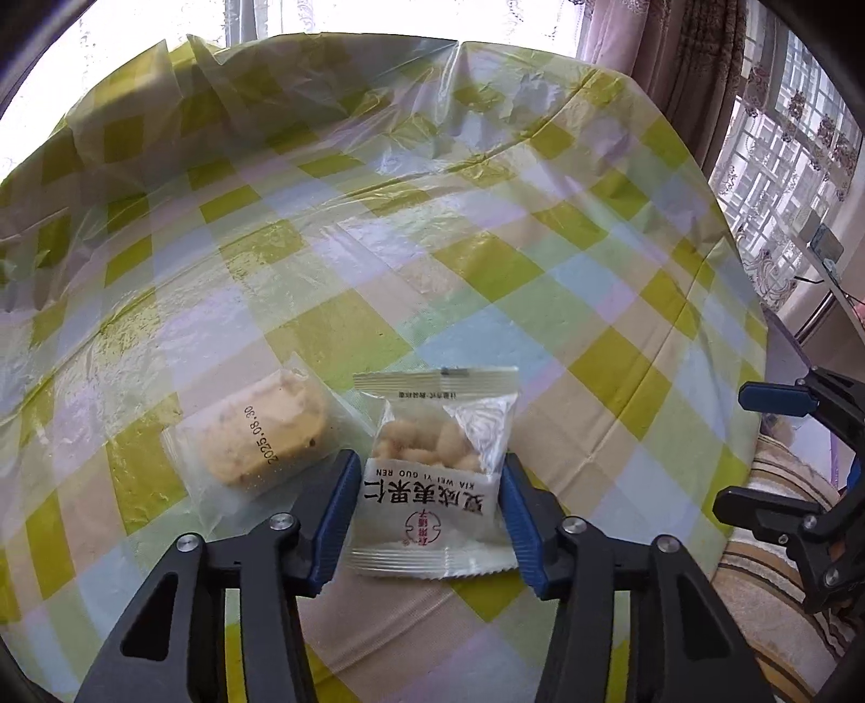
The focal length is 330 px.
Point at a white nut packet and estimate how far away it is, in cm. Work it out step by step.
Location: (427, 518)
Endpoints: (364, 472), (501, 473)
Size in the image = √((501 - 364)² + (473 - 472)²) = 137 px
Real size ≈ 4.6 cm
Distance from the camera = focal length × real size / size in the image = 330 × 4.6 / 137 = 11.1 cm
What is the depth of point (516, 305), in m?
0.18
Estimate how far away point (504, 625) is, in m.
0.10
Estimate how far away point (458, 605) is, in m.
0.10
